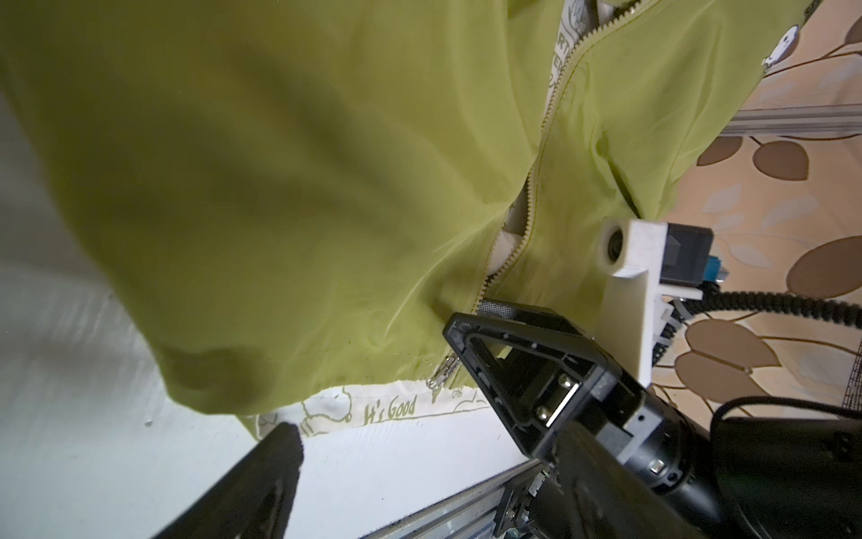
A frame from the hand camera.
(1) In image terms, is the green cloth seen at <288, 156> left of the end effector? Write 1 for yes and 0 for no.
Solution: 1
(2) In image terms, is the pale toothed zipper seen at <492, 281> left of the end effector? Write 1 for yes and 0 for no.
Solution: 0
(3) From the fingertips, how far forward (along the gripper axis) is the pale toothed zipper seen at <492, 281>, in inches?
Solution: approximately 5.3 inches
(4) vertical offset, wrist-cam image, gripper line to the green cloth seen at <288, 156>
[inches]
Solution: up 3.0 inches
